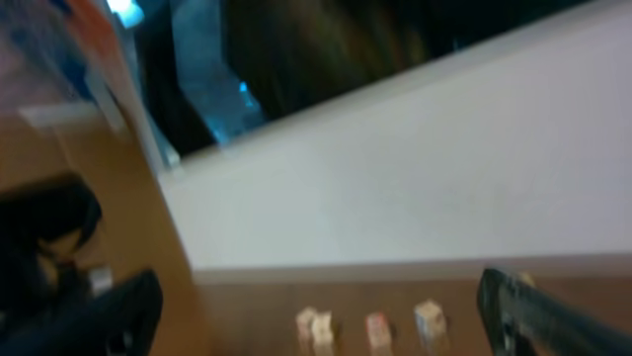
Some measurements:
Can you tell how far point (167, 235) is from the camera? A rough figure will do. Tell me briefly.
From the lens, point (167, 235) is about 1071 mm away.
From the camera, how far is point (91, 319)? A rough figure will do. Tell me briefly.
The camera sees point (91, 319) at a depth of 67 mm.
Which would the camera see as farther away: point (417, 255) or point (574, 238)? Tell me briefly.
Between point (417, 255) and point (574, 238), the one lying at greater depth is point (417, 255).
